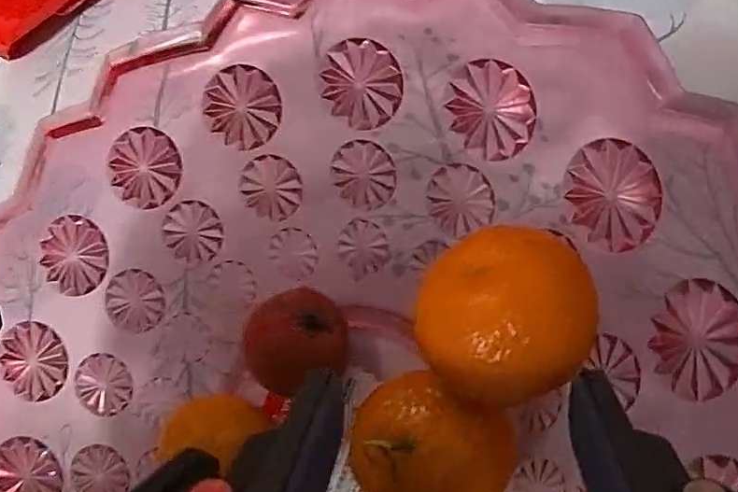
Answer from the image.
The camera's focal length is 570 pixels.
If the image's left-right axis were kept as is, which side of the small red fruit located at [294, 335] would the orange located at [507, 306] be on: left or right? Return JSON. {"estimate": "right"}
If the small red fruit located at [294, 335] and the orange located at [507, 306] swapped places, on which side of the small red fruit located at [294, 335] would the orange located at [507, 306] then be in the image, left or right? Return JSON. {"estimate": "left"}
